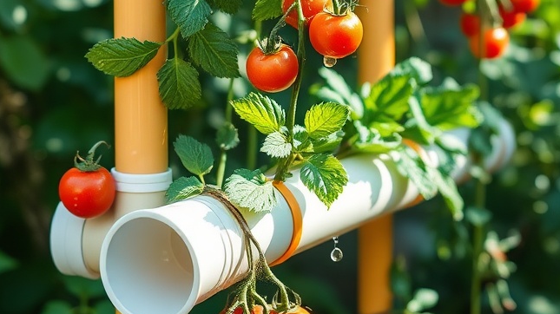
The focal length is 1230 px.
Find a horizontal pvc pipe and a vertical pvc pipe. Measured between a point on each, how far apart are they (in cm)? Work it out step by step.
Horizontal pvc pipe: pixel (214, 240), depth: about 71.8 cm
Vertical pvc pipe: pixel (382, 227), depth: about 105.7 cm
Difference across the image: about 13.3 cm
Depth difference = 105.7 - 71.8 = 33.9 cm
Straight-line distance = sqrt(difference across the image^2 + depth difference^2) = sqrt(13.3^2 + 33.9^2) = 36.4 cm
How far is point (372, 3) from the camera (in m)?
1.024
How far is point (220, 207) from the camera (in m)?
0.747
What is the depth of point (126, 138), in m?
0.814
